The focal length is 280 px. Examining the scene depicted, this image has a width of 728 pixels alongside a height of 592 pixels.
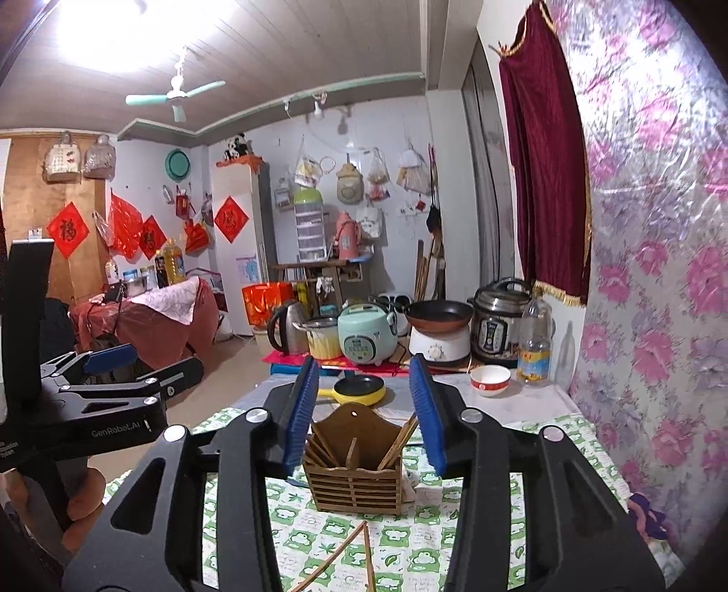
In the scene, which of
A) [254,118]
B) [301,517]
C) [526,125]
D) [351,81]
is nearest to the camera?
[301,517]

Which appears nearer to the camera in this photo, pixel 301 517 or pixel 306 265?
pixel 301 517

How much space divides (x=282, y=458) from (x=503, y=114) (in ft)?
4.976

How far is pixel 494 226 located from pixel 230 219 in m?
2.399

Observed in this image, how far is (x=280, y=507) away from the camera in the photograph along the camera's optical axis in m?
0.365

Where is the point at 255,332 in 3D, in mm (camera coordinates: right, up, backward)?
(-867, -323, -2093)

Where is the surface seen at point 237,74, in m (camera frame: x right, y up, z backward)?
(-0.914, 1.559, -1.410)

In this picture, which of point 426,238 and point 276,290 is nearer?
point 276,290

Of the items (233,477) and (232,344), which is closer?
(233,477)

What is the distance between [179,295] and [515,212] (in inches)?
80.92

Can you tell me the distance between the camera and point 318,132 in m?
2.391

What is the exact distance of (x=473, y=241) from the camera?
218.2cm

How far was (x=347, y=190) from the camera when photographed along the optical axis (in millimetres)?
2413

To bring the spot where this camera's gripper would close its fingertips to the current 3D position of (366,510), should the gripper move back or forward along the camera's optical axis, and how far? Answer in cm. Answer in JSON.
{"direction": "forward", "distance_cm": 22.2}

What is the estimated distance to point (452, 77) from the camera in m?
1.659

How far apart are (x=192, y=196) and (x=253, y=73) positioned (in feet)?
5.676

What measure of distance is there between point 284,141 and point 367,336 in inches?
94.41

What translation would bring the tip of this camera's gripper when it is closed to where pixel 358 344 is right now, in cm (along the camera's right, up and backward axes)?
(-2.0, -14.8, -83.6)

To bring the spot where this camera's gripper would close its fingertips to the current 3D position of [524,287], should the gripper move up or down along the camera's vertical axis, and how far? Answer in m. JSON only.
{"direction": "up", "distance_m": 0.052}

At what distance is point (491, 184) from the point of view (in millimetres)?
2084

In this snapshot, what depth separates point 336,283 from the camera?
7.222 feet

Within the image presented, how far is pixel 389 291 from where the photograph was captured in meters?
2.626

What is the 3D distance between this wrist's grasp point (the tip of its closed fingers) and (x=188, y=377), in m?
0.113

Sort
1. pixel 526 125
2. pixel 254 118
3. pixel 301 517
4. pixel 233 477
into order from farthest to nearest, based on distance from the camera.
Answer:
pixel 254 118 → pixel 526 125 → pixel 301 517 → pixel 233 477

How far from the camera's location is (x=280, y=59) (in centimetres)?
135.2

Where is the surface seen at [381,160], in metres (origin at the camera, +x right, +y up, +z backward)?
(0.153, 1.184, -2.341)

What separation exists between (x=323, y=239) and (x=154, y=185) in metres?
1.931
